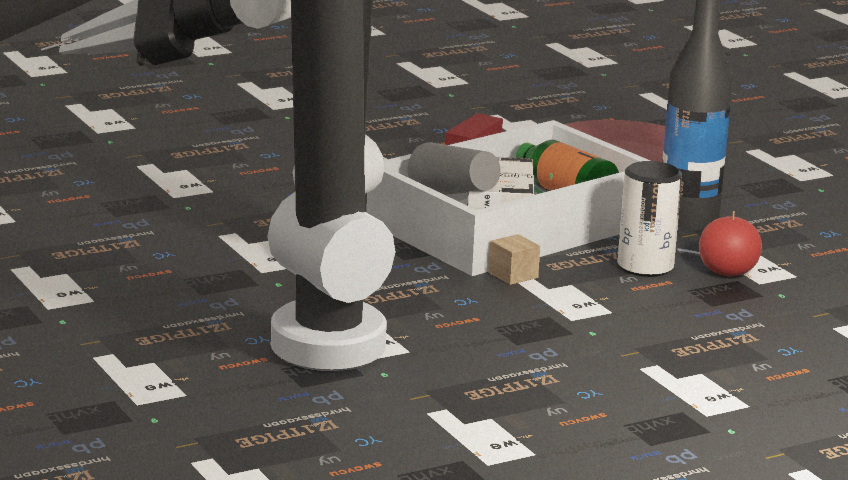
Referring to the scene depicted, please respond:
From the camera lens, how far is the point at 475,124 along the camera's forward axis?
293.4cm

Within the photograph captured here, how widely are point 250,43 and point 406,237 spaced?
2.636ft

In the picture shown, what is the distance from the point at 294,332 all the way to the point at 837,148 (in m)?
1.018

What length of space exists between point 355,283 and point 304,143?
6.20 inches

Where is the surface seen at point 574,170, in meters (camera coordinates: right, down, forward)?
(0.182, -0.084, 2.749)

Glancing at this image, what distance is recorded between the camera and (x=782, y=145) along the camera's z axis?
3083mm

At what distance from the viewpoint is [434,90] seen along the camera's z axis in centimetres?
324.1

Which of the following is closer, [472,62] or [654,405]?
[654,405]

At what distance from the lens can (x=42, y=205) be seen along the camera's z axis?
276.9 centimetres

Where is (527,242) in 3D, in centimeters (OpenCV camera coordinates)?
(11.9, 0.3, 261.2)

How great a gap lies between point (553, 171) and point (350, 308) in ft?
1.600

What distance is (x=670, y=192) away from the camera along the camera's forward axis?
2.600m

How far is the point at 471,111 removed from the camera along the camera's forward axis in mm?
3162

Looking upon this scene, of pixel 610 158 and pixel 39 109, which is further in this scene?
pixel 39 109

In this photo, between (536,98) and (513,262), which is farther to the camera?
(536,98)

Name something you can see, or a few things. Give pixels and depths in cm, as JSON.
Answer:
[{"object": "cup", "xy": [453, 168], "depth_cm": 267.3}, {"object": "bottle", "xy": [563, 164], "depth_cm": 276.5}]

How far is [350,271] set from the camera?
2338mm

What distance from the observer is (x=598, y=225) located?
2.729 metres
